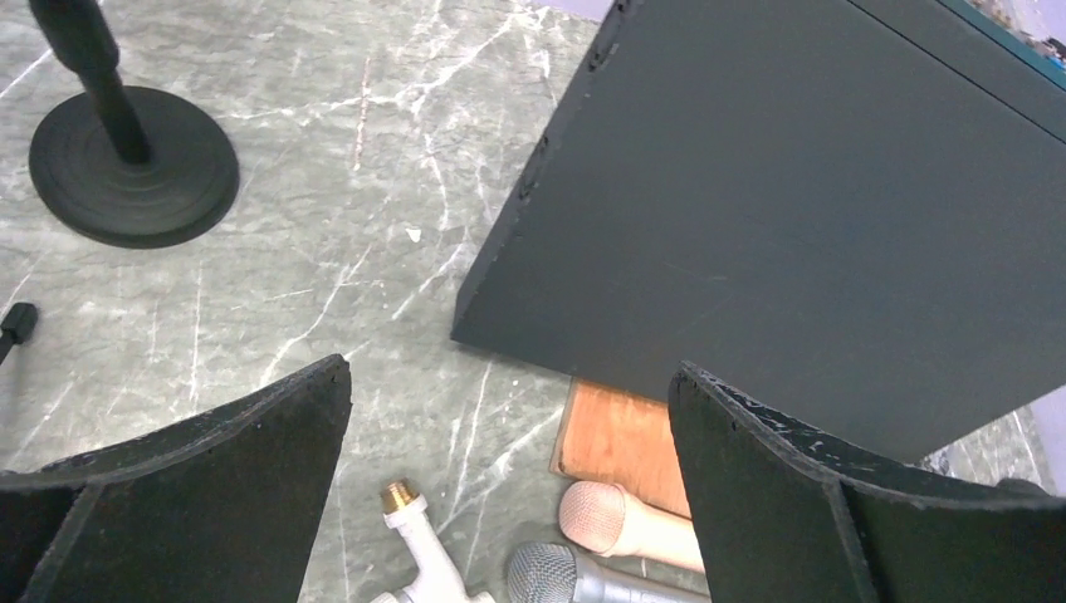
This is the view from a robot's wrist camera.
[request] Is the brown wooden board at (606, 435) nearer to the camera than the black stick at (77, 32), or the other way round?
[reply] black stick
